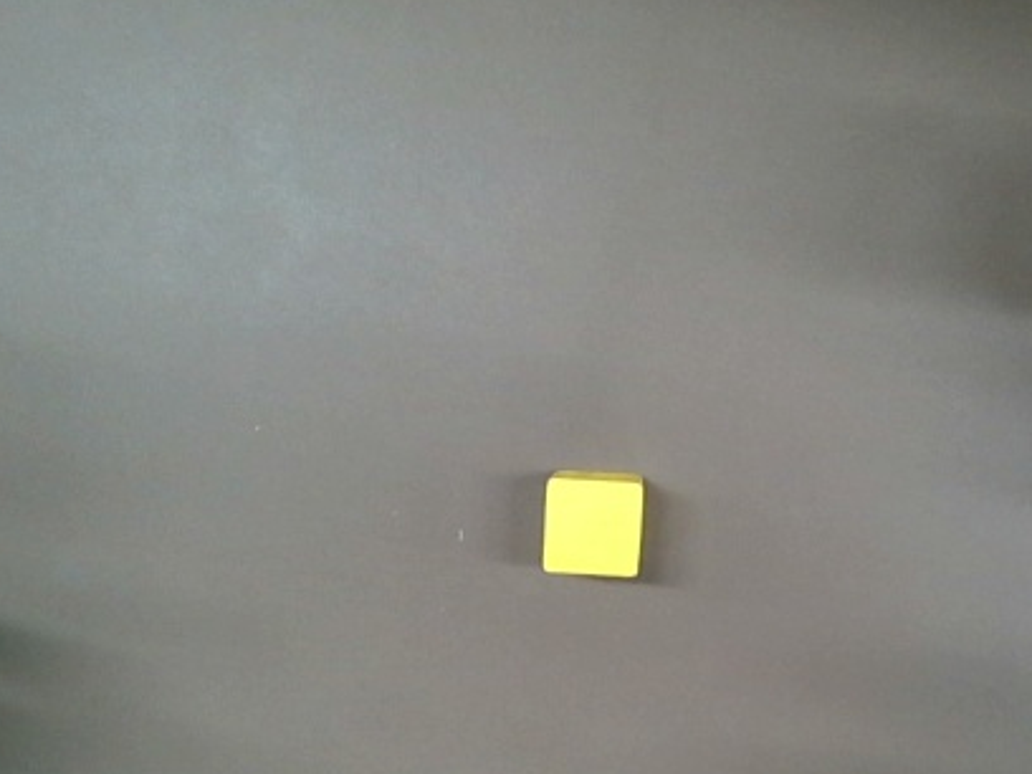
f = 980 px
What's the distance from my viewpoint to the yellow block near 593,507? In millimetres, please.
That's 502 mm.
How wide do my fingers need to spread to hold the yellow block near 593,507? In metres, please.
0.049 m, roughly.
